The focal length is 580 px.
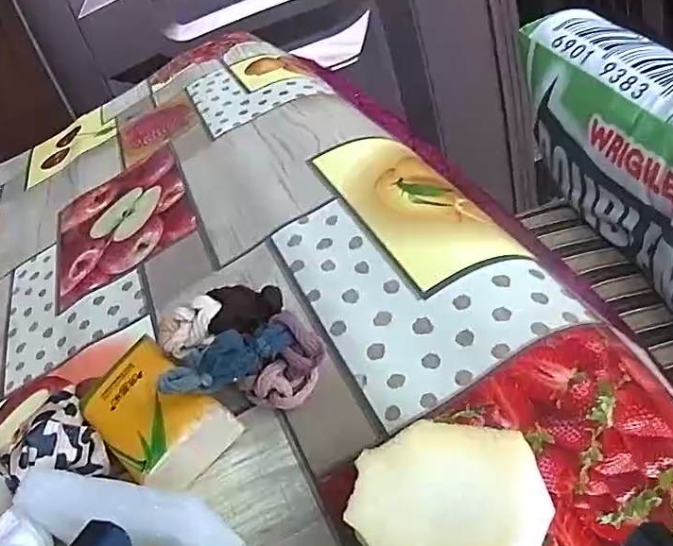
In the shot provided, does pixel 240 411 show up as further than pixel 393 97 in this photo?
No

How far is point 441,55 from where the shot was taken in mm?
1037

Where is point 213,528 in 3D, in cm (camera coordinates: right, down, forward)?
(-4.5, 8.9, 19.0)

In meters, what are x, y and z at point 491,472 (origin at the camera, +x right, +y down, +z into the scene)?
(0.052, 0.066, 0.181)

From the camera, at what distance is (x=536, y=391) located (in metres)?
0.225

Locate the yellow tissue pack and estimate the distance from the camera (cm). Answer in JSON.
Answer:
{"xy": [157, 406], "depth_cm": 24.9}

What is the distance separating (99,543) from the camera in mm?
93

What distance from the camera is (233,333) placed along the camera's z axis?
0.246 meters

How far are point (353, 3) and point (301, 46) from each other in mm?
119

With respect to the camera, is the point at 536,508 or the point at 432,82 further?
the point at 432,82

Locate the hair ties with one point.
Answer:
[242, 340]

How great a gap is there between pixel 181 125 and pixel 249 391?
35.0 centimetres

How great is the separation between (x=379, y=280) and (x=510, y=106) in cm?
97.0

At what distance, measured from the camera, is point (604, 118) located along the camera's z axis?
0.463m

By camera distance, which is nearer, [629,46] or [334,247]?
[334,247]

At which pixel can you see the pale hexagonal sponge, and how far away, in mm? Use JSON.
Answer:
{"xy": [450, 512], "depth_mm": 177}

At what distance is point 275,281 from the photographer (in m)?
0.326

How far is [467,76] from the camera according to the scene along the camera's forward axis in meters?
1.077

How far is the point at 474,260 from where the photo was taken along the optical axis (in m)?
0.287

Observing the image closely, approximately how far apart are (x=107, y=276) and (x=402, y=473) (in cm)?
28.3
